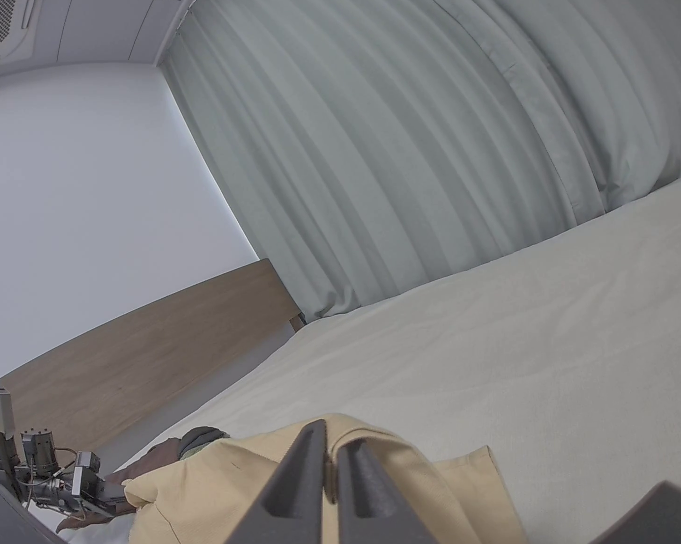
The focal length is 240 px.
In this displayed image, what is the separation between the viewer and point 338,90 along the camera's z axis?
0.920m

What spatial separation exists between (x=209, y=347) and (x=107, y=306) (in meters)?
0.493

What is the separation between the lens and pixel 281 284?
139.9 centimetres

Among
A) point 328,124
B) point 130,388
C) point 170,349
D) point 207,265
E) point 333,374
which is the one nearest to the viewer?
point 333,374

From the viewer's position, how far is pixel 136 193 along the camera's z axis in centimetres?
102.8

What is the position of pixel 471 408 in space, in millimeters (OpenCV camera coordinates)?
(169, 169, 258)

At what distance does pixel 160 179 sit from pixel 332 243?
3.509 feet

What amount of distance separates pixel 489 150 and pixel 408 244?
48.3cm

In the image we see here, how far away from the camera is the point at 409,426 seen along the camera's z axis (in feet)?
0.930

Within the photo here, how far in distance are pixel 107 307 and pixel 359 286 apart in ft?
3.836

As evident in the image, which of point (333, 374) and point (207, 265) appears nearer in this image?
point (333, 374)

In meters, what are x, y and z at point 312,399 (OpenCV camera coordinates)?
(-0.060, 0.281, 0.493)

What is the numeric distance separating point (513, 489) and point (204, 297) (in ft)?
4.052

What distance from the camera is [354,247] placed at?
1.169 metres

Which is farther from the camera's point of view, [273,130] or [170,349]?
[273,130]

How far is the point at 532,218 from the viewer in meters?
0.750

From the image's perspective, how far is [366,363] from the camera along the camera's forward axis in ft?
1.811

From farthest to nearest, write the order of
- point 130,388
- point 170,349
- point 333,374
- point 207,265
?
1. point 207,265
2. point 170,349
3. point 130,388
4. point 333,374

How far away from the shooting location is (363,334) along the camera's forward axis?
774 millimetres

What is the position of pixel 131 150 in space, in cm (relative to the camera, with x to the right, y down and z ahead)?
(-120.6, -74.8, 106.6)

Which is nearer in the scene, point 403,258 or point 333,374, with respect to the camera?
point 333,374

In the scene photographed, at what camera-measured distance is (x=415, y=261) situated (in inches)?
40.67

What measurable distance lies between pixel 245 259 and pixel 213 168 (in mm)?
629
